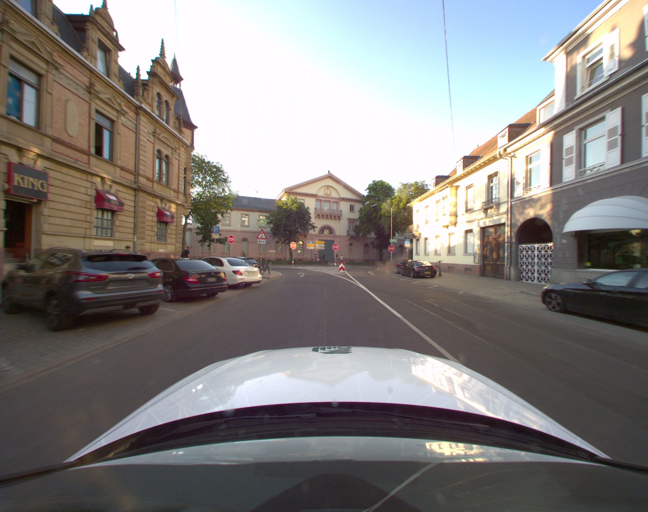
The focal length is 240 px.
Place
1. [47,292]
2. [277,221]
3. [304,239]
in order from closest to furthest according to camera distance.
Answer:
[47,292] < [277,221] < [304,239]

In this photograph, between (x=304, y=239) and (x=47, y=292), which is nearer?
(x=47, y=292)

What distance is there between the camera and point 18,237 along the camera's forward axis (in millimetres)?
10293

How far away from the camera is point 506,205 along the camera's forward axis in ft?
51.3

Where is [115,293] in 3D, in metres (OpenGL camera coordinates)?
(-4.40, -0.80, -5.00)

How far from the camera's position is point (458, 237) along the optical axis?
21234mm

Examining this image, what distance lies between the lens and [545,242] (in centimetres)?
1499

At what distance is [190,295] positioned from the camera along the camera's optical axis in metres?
7.49

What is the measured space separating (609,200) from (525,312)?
6683mm

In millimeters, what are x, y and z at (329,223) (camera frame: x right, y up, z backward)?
(135, 6228, -48955)

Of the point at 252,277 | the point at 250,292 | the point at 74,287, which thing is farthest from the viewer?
the point at 252,277

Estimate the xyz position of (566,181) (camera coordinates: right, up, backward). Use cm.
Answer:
(1149, 348, -1168)

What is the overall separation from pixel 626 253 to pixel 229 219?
4383 centimetres

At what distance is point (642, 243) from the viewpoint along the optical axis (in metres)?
12.1

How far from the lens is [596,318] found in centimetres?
639

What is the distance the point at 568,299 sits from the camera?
6.78 m

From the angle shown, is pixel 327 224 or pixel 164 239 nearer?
pixel 164 239

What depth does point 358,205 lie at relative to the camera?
51104mm

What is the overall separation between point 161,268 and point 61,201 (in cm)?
954

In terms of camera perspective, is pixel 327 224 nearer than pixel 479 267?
No

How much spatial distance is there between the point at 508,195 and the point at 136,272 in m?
18.9

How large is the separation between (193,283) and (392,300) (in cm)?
656

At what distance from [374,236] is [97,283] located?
5083 centimetres
